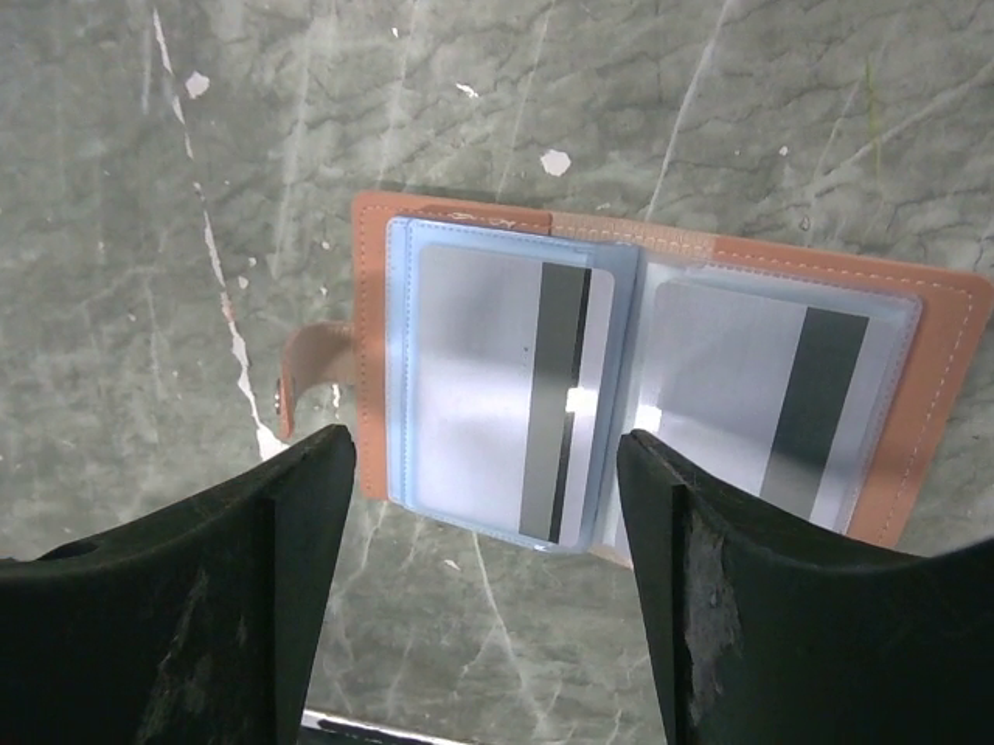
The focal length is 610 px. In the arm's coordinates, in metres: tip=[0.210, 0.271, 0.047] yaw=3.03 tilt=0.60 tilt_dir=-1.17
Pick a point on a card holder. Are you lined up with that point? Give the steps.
Card holder: pixel (505, 353)
Going straight down, the gripper lands at: (528, 394)
Offset right in the picture: about -0.006 m
Offset up in the picture: about 0.012 m
Picture right, in the arm's axes = (cos(yaw), sin(yaw)) = (cos(3.03), sin(3.03)) = (-0.994, 0.111)
Picture up, in the arm's axes = (-sin(yaw), cos(yaw)) = (-0.111, -0.994)
Move = offset right * picture right + offset up * picture up = -0.006 * (-0.994, 0.111) + 0.012 * (-0.111, -0.994) = (0.005, -0.013) m
Goal = tip + move = (0.210, 0.271) + (0.005, -0.013) = (0.215, 0.258) m
Distance to move = sqrt(0.005^2 + (-0.013)^2) = 0.014 m
Lined up (within 0.02 m)? 0.014 < 0.02, so yes
